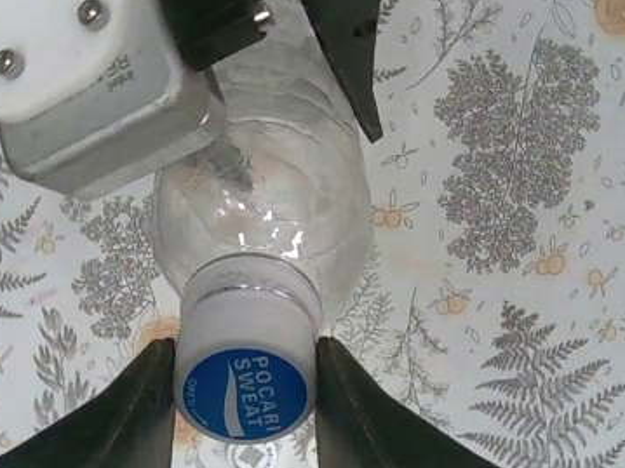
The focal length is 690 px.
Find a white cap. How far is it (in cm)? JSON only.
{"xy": [246, 373], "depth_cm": 13.3}
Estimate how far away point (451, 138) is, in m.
0.376
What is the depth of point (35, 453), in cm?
8.5
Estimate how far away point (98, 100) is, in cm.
12.9
